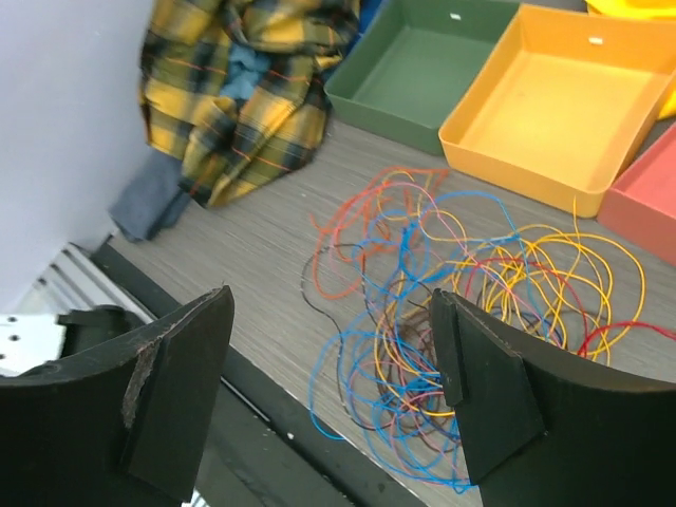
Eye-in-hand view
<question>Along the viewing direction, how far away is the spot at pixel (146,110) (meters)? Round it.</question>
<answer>Roughly 0.59 meters.</answer>
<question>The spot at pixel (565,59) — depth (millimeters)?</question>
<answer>Estimated at 504 millimeters.</answer>
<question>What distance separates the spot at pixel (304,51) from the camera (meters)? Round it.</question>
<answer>Around 0.56 meters.</answer>
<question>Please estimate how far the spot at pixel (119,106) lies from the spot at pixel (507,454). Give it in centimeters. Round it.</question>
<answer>Estimated: 74 centimeters.</answer>
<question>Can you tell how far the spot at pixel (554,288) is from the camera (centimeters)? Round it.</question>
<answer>I'd say 40 centimeters.</answer>
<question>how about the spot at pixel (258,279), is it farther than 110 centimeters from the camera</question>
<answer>no</answer>
